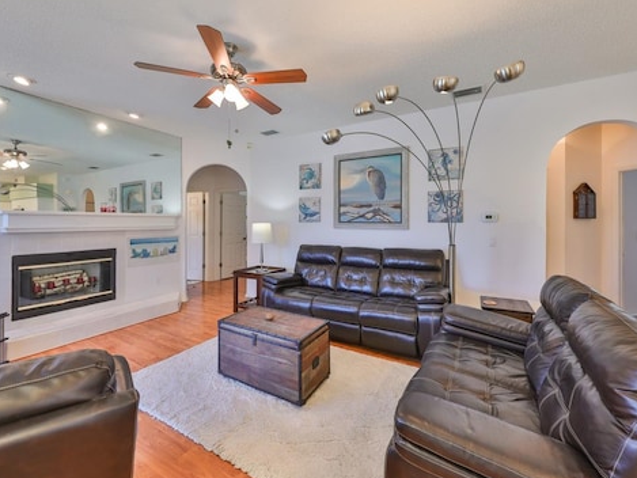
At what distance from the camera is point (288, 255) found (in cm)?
487

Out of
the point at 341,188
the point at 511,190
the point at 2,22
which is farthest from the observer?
the point at 341,188

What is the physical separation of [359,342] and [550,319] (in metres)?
1.77

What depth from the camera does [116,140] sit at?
4.04m

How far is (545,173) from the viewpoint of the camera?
123 inches

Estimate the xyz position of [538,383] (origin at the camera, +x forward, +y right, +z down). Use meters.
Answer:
(1.54, 1.09, 0.71)

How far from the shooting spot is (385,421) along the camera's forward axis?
2.04 m

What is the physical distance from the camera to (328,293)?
11.9ft

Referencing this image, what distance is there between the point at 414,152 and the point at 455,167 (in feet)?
1.76

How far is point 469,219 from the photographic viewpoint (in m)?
3.54

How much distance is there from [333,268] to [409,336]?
1364mm

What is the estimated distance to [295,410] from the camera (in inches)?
84.6

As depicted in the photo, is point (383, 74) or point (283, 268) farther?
point (283, 268)

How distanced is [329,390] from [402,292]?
146cm

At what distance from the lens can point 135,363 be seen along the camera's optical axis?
115 inches

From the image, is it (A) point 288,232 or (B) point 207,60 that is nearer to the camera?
(B) point 207,60

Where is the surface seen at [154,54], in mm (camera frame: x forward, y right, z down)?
(2349, -1290, -1457)

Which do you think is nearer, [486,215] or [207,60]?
[207,60]

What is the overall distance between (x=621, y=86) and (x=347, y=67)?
102 inches

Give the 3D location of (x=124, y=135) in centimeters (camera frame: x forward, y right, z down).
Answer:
(408, -260, -141)

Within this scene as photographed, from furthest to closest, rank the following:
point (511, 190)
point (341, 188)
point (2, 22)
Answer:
point (341, 188), point (511, 190), point (2, 22)

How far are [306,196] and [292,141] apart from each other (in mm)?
901

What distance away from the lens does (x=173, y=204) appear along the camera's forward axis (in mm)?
4637
